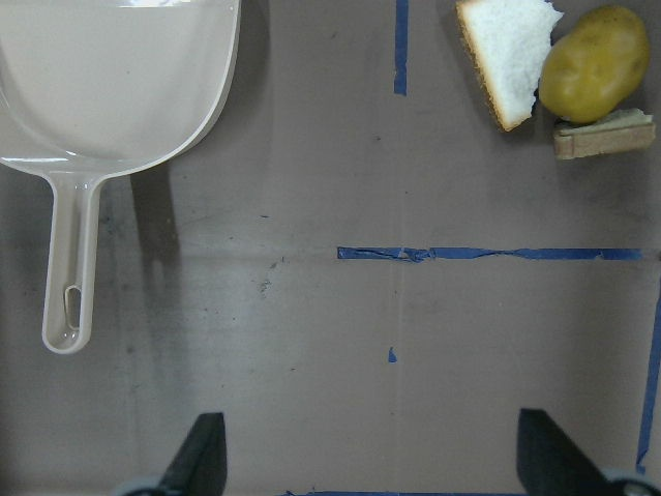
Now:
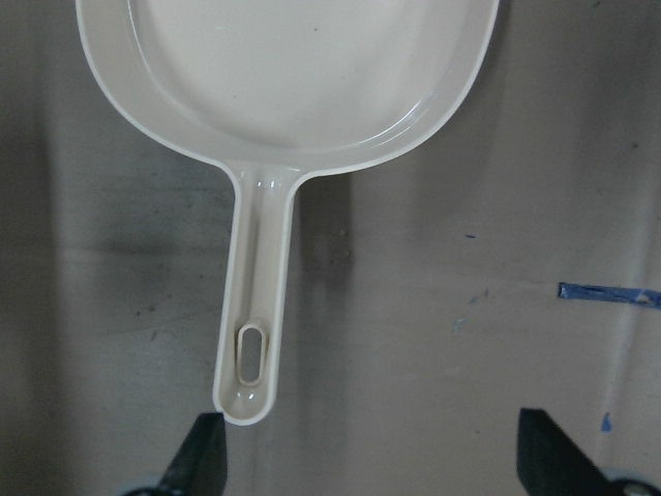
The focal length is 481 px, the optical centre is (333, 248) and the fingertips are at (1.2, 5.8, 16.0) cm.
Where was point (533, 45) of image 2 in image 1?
[290, 70]
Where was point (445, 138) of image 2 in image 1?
[234, 143]
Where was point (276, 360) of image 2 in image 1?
[87, 309]
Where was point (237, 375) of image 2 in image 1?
[67, 323]
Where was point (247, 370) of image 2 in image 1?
[75, 318]
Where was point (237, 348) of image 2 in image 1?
[65, 303]
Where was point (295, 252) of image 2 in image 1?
[136, 238]
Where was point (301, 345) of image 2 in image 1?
[148, 309]
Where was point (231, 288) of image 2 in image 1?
[53, 260]
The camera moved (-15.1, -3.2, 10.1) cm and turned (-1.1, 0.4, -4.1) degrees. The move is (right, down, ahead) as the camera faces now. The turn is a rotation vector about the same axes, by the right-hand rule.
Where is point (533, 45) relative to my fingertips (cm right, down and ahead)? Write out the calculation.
In image 1: (290, 70)
Lens distortion: small
With the camera's turn undone = (290, 70) rotated by (1.1, -0.4, 4.1) degrees = (300, 57)
Disparity in x = 300 - 533 = -233 px
Pixels from centre = 300 - 333 = -33 px
Depth = (focal length × move right - pixels from centre × move ahead) / disparity = (481 × (-15.1) - (-33) × 10.1) / (-233) = (-7263.1 - (-333.3)) / (-233) = -6929.8 / (-233) = 29.7 cm
Right of the camera = (x - centre x) × depth / focal length = (533 - 333) × 29.7 / 481 = 12.3 cm
Down from the camera = (y - centre y) × depth / focal length = (45 - 248) × 29.7 / 481 = -12.5 cm
From the fingertips = (right, down, depth) - fingertips = (12.3, -12.5, 29.7) - (1.2, 5.8, 16.0) = (11.1, -18.3, 13.7) cm
Would closing now pinch that exact spot? no
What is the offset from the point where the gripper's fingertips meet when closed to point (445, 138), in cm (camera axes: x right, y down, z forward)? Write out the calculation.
In image 1: (234, 143)
Lens distortion: small
With the camera's turn undone = (234, 143) rotated by (1.1, -0.4, 4.1) degrees = (238, 126)
Disparity in x = 238 - 445 = -207 px
Pixels from centre = 238 - 333 = -95 px
Depth = (focal length × move right - pixels from centre × move ahead) / disparity = (481 × (-15.1) - (-95) × 10.1) / (-207) = (-7263.1 - (-959.5)) / (-207) = -6303.6 / (-207) = 30.5 cm
Right of the camera = (x - centre x) × depth / focal length = (445 - 333) × 30.5 / 481 = 7.1 cm
Down from the camera = (y - centre y) × depth / focal length = (138 - 248) × 30.5 / 481 = -7.0 cm
From the fingertips = (right, down, depth) - fingertips = (7.1, -7.0, 30.5) - (1.2, 5.8, 16.0) = (5.9, -12.8, 14.5) cm
Would closing now pinch that exact spot? no
